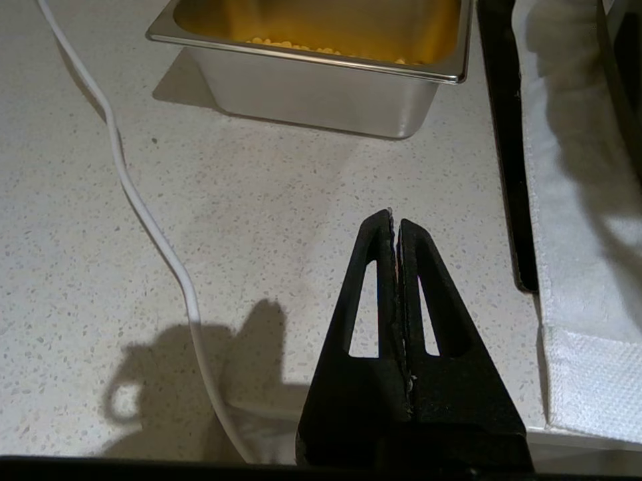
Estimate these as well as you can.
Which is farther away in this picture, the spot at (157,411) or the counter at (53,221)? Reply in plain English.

Between the spot at (157,411) and the counter at (53,221), the one lying at greater depth is the counter at (53,221).

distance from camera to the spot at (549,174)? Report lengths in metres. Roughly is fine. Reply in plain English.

Measured from the camera, the spot at (549,174) is 0.38 metres away.

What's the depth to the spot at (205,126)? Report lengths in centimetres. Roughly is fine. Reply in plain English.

From the viewpoint of this photo, the spot at (205,126) is 41 centimetres away.

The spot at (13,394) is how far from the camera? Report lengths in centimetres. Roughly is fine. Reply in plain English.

The spot at (13,394) is at a depth of 28 centimetres.

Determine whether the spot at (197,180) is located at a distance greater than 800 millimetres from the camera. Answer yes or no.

No.

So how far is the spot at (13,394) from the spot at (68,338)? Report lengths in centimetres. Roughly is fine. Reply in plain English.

The distance separating the spot at (13,394) and the spot at (68,338) is roughly 4 centimetres.

